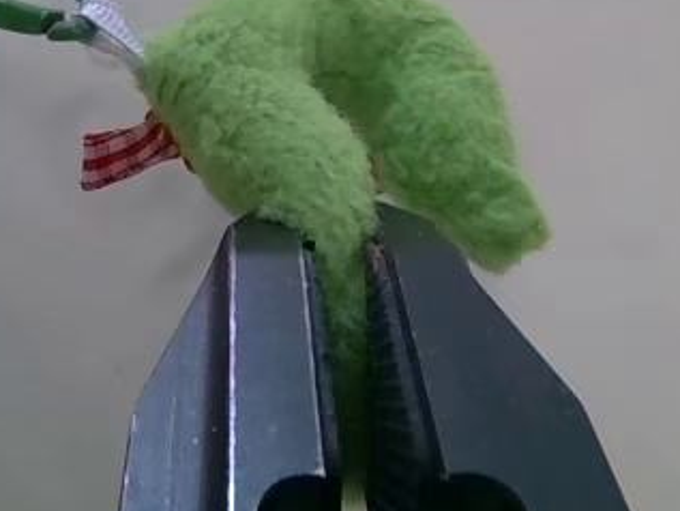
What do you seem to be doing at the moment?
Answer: I seem to be picking up or holding a soft toy.
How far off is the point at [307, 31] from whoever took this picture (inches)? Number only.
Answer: 4.2
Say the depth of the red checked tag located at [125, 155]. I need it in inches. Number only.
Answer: 4.6
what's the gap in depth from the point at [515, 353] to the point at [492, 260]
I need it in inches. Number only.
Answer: 1.5
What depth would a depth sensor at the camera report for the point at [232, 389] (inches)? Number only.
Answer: 2.6
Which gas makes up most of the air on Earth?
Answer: Nitrogen
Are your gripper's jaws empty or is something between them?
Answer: Something is between them.
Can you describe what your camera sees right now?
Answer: A fuzzy green plush item with a piece of checked ribbon is in my dark metal gripper, in front of a plain pale background.
